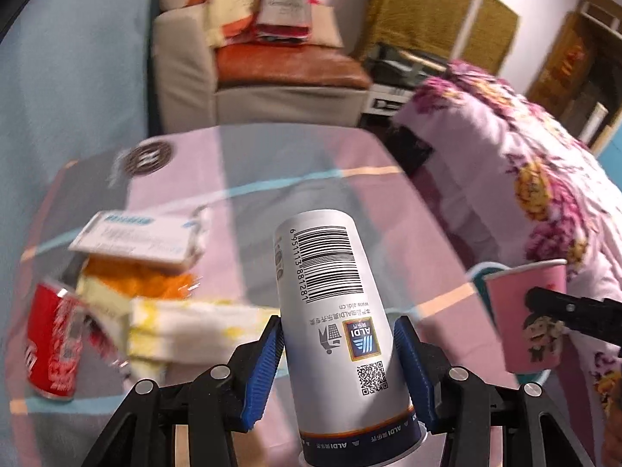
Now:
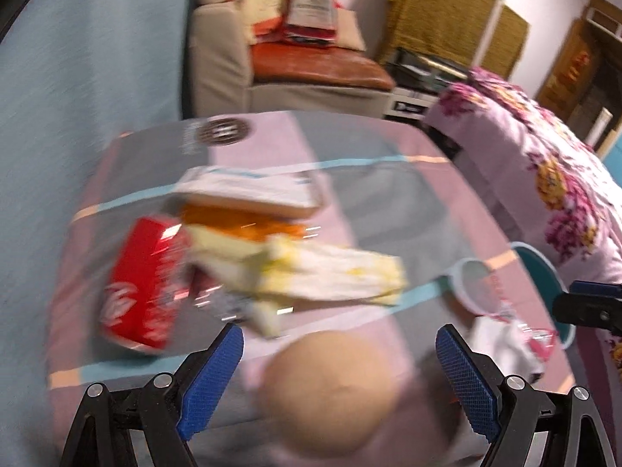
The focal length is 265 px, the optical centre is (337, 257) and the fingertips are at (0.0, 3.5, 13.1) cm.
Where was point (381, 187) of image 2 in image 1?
[296, 214]
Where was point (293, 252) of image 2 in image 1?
[156, 315]
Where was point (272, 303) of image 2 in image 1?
[145, 364]
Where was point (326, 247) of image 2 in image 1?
[199, 305]
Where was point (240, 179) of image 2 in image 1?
[126, 228]
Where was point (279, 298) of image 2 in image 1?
[148, 360]
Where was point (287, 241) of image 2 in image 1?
[150, 304]
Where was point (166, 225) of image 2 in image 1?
[56, 289]
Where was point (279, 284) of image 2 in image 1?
[144, 348]
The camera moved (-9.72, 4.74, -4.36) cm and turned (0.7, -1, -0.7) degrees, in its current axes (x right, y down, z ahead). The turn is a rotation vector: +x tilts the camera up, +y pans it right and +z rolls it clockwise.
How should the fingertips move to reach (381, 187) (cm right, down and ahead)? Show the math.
Same point in image 1: (296, 214)
Lens distortion: small
Corrected for the turn = (296, 214) rotated by (-0.7, 1, 0.7) degrees = (301, 217)
Disparity in x = 301 − 381 = -80 px
Pixels from centre = 301 − 337 = -36 px
Depth = (focal length × move right − pixels from centre × move ahead) ÷ disparity = (265 × (-9.72) − (-36) × (-4.36)) ÷ (-80) = (-2575.8 − 156.96) ÷ (-80) = -2732.76 ÷ (-80) = 34.2 cm
Right of the camera ≈ 5.8 cm
Down from the camera ≈ -9.4 cm
Offset = (right, down, depth) − fingertips = (5.8, -9.4, 34.2) − (0.0, 3.5, 13.1) = (5.8, -12.9, 21.1) cm
Would the fingertips close on that exact spot? no
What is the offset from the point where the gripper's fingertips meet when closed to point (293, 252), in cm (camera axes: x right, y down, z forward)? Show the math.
Same point in image 1: (156, 315)
Lens distortion: too large to triangulate
Estimated depth ≈ 20.2 cm
Right of the camera = (x − centre x) × depth ÷ focal length = (293 − 337) × 20.2 ÷ 265 = -3.4 cm
Down from the camera = (y − centre y) × depth ÷ focal length = (252 − 257) × 20.2 ÷ 265 = -0.4 cm
Offset = (right, down, depth) − fingertips = (-3.4, -0.4, 20.2) − (0.0, 3.5, 13.1) = (-3.4, -3.9, 7.1) cm
Would the fingertips close on that exact spot? no
